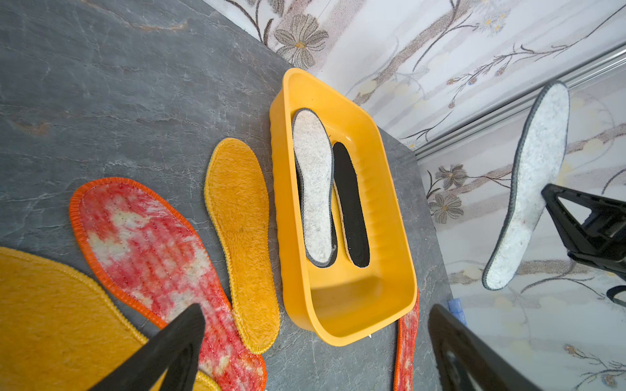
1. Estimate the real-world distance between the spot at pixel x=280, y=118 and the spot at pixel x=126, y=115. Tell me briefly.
Around 16.0 cm.
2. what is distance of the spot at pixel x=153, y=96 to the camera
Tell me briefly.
It's about 24.1 cm away.
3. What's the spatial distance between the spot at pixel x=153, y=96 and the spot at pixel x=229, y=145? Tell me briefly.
My estimate is 8.9 cm.
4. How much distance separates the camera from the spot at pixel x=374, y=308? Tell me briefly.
33.1 cm or so.
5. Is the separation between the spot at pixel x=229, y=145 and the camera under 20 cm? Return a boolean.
false
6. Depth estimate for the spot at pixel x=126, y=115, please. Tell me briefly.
21.8 cm.
